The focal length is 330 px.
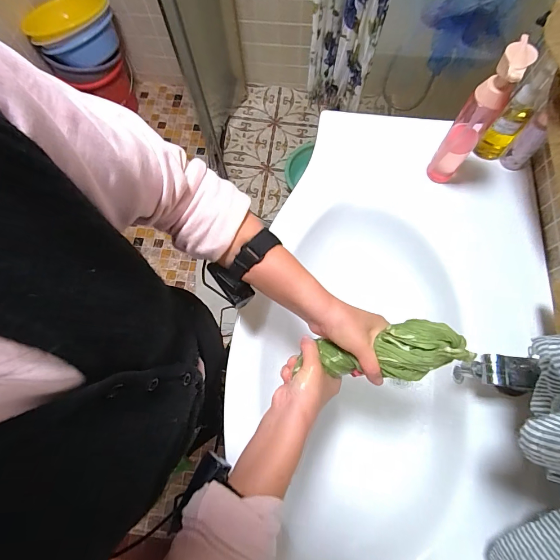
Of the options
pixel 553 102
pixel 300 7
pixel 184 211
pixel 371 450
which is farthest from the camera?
pixel 300 7

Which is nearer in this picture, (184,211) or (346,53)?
(184,211)

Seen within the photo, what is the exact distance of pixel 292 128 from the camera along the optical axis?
6.186 feet

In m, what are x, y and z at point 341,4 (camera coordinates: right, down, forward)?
(0.108, -0.481, 0.570)

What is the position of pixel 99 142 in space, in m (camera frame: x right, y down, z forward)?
(-0.136, -0.104, 0.246)

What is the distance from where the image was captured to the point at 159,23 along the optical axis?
5.713 feet

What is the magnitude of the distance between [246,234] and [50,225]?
7.68 inches

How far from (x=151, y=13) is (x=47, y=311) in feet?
6.922

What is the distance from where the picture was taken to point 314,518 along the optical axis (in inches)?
20.05

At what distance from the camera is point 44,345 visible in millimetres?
198

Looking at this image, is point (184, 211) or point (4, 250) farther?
point (184, 211)

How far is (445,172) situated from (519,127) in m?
0.139

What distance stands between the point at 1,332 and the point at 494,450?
0.609 m

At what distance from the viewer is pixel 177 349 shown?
1.266 feet

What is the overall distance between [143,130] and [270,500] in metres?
0.376

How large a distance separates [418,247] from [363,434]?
379 mm

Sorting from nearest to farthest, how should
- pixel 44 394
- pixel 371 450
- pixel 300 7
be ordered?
pixel 44 394, pixel 371 450, pixel 300 7

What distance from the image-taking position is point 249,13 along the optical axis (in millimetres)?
1636

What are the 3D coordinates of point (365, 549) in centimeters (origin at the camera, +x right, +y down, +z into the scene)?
(12.3, 38.9, 47.2)

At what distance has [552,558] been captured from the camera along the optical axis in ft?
1.162

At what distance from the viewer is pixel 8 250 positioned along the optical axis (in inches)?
7.14

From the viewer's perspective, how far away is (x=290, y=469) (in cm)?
33.8

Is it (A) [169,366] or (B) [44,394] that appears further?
(A) [169,366]
